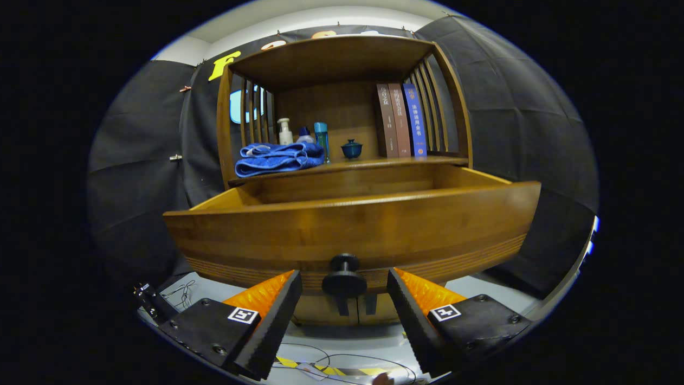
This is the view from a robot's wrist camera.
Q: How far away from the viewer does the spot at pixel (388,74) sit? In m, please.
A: 0.493 m
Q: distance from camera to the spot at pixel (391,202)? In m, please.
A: 0.142 m
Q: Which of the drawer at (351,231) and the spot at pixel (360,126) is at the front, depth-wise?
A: The drawer at (351,231)
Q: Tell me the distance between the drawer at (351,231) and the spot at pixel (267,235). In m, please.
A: 0.080 m
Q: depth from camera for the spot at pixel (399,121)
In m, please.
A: 0.449 m
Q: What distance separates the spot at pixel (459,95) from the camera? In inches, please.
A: 9.9 in
